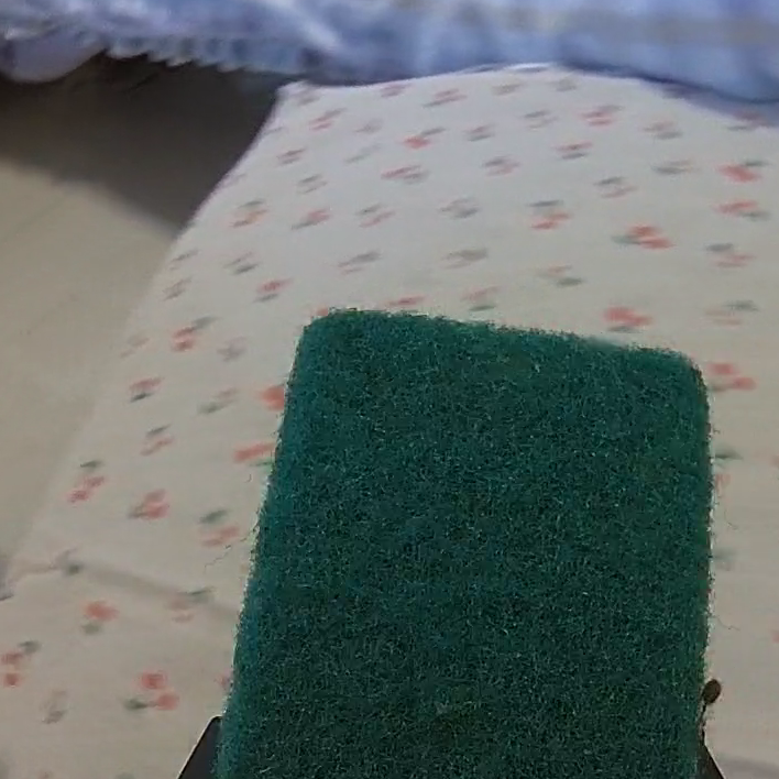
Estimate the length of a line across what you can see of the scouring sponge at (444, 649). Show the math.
Physical size ≈ 4.9 cm
Edges: (240, 623), (709, 685)
Size in pixels = √((709 − 240)² + (685 − 623)²) = 473 px
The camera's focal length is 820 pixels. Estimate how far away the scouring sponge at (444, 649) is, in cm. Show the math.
Distance from the camera = focal length × physical size ÷ size in pixels = 820 × 4.9 ÷ 473 = 8.5 cm
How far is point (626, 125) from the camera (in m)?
0.342
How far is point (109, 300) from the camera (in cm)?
83.8
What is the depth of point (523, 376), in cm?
8.9
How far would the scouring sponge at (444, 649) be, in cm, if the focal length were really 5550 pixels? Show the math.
Distance from the camera = focal length × physical size ÷ size in pixels = 5550 × 4.9 ÷ 473 = 57.5 cm
